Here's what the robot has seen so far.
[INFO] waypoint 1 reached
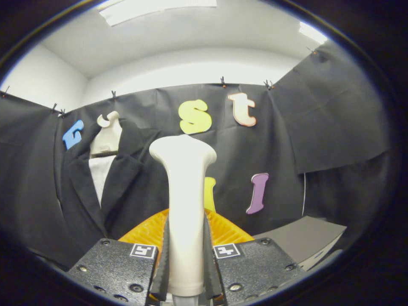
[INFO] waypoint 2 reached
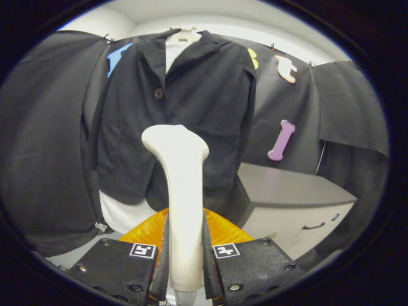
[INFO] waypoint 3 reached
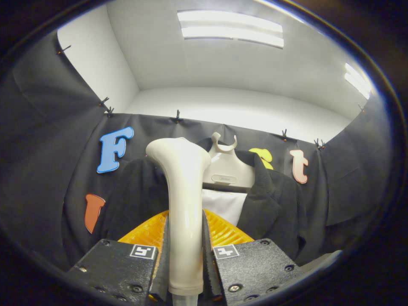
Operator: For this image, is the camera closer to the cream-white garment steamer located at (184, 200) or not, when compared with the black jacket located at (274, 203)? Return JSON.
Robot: {"value": true}
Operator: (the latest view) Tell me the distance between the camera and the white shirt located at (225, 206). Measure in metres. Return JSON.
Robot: {"value_m": 0.198}
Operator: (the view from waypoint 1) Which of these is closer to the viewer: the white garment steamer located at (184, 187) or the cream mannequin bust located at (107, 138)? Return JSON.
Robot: {"value": "white garment steamer"}
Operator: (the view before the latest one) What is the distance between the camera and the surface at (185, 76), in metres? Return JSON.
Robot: {"value_m": 0.273}
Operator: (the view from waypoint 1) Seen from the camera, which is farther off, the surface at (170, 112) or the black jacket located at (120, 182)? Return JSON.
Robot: {"value": "surface at (170, 112)"}
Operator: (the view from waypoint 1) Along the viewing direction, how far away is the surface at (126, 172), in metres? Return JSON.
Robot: {"value_m": 0.252}
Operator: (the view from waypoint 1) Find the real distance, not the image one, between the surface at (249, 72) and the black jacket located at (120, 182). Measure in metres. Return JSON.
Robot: {"value_m": 1.687}
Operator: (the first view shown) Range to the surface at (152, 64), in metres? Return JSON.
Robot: {"value_m": 1.385}
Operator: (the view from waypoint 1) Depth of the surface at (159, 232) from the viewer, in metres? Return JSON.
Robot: {"value_m": 0.088}
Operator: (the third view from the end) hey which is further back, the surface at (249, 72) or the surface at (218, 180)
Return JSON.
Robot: {"value": "surface at (249, 72)"}
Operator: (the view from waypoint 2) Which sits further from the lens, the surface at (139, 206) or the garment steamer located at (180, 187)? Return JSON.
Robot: {"value": "surface at (139, 206)"}
